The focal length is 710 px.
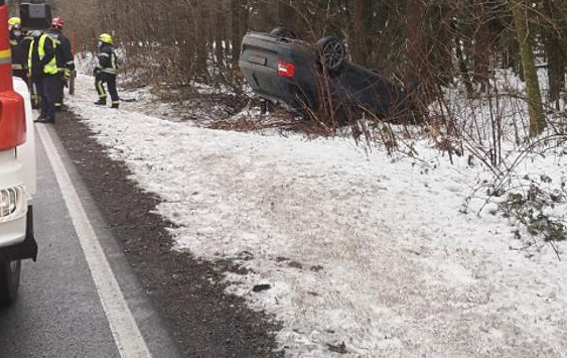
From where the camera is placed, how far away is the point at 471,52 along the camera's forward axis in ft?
28.2

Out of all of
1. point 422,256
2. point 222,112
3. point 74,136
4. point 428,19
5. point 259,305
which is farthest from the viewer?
point 222,112

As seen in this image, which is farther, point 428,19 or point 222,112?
point 222,112

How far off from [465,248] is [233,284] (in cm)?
184

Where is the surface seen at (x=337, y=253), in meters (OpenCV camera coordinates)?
(0.42, 0.56, 5.46)

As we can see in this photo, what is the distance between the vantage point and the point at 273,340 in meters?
4.05

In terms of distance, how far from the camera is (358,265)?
5.19 m

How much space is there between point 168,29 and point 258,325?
1766cm

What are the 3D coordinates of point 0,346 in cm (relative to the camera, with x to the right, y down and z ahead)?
(-152, 89, 413)

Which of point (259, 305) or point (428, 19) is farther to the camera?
point (428, 19)

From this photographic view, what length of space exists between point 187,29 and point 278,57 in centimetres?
821

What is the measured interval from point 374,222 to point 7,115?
134 inches

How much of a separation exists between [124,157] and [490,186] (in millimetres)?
5010

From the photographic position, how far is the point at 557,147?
7.48 m

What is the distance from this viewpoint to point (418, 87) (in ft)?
30.3

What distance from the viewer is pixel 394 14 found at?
15887 mm

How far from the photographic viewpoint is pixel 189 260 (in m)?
5.44

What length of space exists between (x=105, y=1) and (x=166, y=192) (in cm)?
2373

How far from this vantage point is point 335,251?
18.1 ft

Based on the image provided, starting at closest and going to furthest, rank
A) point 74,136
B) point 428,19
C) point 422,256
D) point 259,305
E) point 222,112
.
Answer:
1. point 259,305
2. point 422,256
3. point 428,19
4. point 74,136
5. point 222,112

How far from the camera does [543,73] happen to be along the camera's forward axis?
50.6ft

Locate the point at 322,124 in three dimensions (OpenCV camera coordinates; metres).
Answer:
(0.62, -0.85, 10.87)
